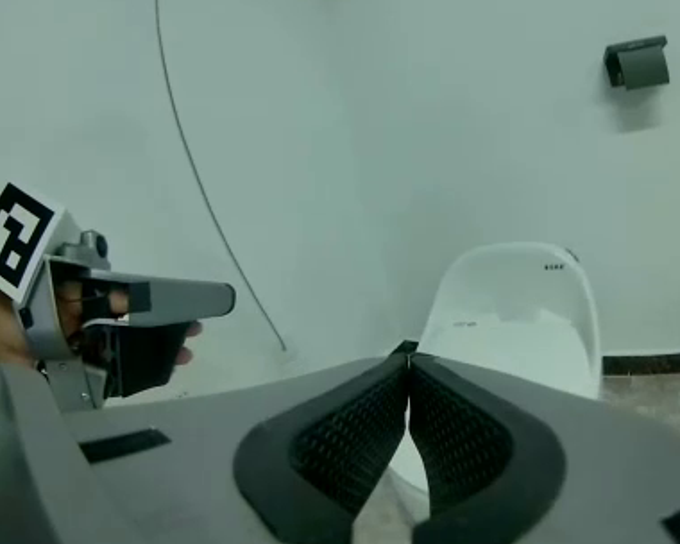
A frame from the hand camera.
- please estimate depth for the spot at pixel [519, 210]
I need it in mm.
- Roughly 745 mm.
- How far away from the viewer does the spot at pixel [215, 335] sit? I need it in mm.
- Roughly 851 mm.
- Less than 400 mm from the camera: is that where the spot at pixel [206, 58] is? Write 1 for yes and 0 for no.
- 0
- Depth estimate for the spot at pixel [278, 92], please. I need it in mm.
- Roughly 907 mm.
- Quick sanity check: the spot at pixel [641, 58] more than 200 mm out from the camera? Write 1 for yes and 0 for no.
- 1
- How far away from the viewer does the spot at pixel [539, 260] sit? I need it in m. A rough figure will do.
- Roughly 0.52 m.
